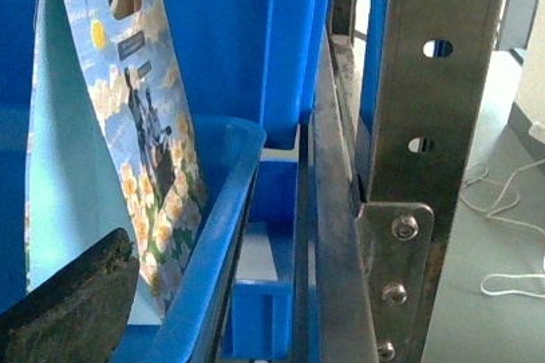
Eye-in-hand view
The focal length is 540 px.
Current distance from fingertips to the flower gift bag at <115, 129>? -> Around 129 mm, I'd say.
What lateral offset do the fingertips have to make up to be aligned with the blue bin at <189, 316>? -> Probably 54 mm left.
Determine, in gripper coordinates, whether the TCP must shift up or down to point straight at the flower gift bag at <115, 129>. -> Shift down.
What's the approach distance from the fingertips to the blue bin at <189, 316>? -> 57 mm along the approach axis.
